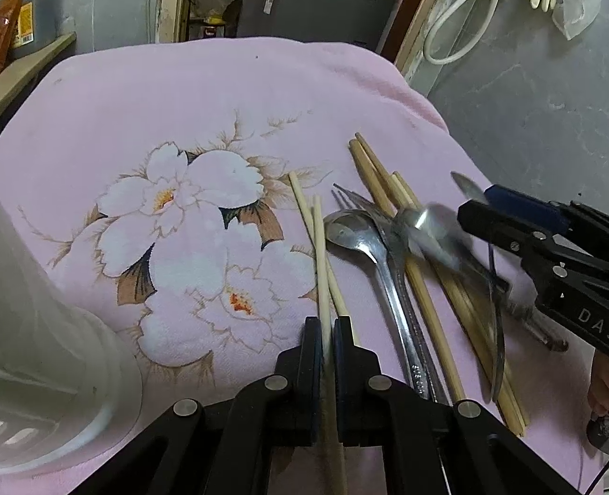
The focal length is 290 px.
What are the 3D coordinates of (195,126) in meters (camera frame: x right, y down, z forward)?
(-0.081, -0.088, 0.190)

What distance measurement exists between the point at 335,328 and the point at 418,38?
3.106ft

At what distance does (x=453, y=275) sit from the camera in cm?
15.4

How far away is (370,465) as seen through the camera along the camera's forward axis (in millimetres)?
93

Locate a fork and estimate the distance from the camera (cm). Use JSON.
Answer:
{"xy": [350, 198], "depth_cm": 18.4}

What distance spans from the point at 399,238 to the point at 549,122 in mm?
724

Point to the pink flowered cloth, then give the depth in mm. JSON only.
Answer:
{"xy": [208, 102], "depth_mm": 211}

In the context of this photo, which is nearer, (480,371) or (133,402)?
(133,402)

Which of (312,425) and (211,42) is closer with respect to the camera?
(312,425)

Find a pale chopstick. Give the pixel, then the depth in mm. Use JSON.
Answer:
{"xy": [322, 263], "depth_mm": 147}

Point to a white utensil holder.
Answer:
(4, 291)

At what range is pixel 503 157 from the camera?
65.7 cm

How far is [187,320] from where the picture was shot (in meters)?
0.113

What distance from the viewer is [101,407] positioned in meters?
0.065

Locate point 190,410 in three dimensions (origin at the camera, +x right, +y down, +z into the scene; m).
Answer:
(-0.031, 0.042, 0.063)

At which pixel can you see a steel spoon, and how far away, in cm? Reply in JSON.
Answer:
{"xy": [355, 229], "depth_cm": 15.9}

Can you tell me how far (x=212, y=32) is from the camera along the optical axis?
1.222 meters

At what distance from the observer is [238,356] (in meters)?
0.110

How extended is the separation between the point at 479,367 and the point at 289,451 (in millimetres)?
110

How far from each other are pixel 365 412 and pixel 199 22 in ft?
6.502

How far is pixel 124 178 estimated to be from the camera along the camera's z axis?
5.92 inches

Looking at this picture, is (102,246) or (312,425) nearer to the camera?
(312,425)
